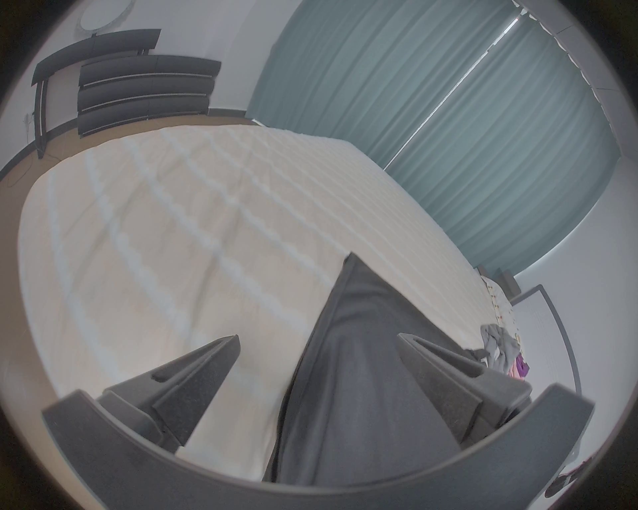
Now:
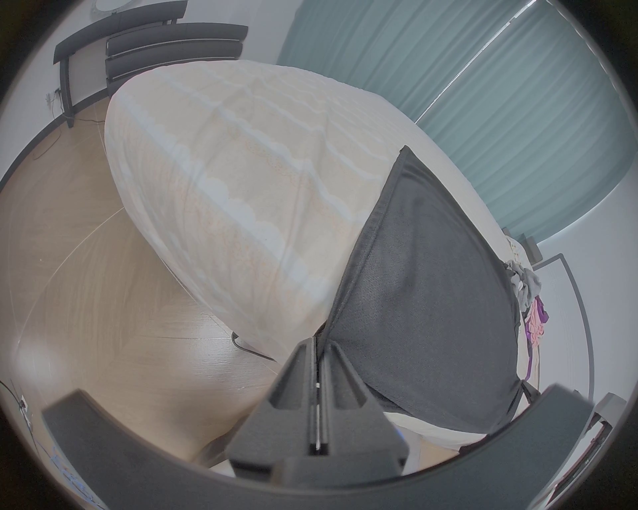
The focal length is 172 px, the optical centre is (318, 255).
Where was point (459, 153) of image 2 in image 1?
[430, 196]
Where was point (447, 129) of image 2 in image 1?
[418, 173]
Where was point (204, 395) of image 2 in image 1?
out of view
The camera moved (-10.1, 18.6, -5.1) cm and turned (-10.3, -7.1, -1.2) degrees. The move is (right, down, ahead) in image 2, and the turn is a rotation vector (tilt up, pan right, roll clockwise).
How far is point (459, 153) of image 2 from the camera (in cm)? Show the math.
In image 1: (430, 196)
Lens distortion: too large to triangulate
Estimated depth ≈ 106.2 cm
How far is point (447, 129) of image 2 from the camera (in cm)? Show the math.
In image 1: (418, 173)
Lens distortion: too large to triangulate
Estimated depth ≈ 100.1 cm
